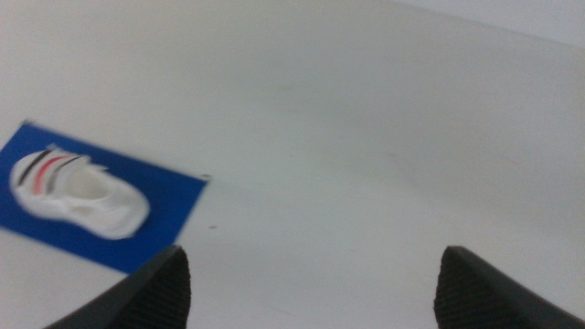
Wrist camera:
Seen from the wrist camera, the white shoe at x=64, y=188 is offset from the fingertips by 19 cm left.
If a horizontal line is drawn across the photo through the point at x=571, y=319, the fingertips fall above it.
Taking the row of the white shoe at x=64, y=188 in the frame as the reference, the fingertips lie below it.
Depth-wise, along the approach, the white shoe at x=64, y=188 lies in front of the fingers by 20 cm.
